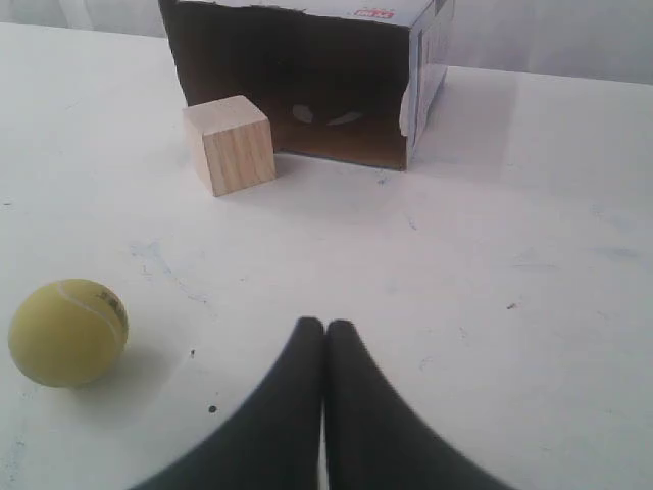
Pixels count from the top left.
Prompt: The yellow tennis ball at (x=67, y=333) vs the open cardboard box at (x=306, y=71): is the first one farther from the camera?
Response: no

Prompt: From the camera, how far is the pale wooden cube at (x=230, y=143)?
Response: about 42.3 centimetres

Prompt: Depth ordering question: pixel (x=349, y=158) in front of pixel (x=159, y=421) relative to the camera?
Response: no

Prompt: How far is it from the pale wooden cube at (x=230, y=143) over to pixel (x=18, y=91)?
Response: about 40.4 centimetres

Prompt: I'd like the distance from the camera to pixel (x=227, y=55).
Response: about 46.6 centimetres

Prompt: distance the yellow tennis ball at (x=67, y=333) and the open cardboard box at (x=306, y=71)
Response: about 29.0 centimetres

Prompt: Does pixel (x=18, y=91) sit beyond the 100 centimetres mark from the camera?
Response: no

